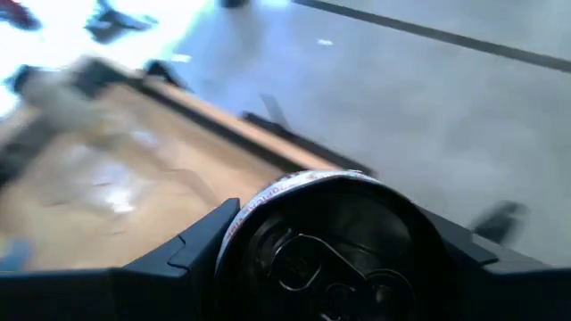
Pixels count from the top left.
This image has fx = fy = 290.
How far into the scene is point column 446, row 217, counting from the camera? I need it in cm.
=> 115.9 cm.
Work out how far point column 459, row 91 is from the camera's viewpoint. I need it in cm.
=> 140.2 cm.
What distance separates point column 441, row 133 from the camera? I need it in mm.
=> 1324 mm.
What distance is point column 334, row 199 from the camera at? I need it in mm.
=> 78 mm.
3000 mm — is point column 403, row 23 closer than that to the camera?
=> Yes.
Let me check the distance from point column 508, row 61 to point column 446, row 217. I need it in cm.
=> 89.2 cm.
